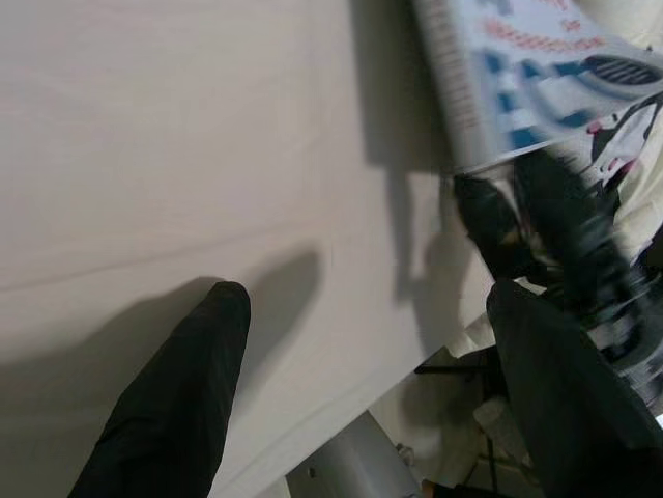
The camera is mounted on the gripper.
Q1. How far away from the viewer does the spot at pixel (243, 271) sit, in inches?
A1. Around 4.3 inches

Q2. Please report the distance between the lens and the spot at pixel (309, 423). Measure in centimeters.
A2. Around 14.1 centimeters

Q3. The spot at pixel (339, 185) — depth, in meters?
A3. Around 0.136 meters

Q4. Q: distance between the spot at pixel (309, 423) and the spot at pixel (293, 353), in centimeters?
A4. Around 2.8 centimeters

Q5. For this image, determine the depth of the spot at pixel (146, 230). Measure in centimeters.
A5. Around 8.8 centimeters

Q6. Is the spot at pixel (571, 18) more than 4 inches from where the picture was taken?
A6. Yes

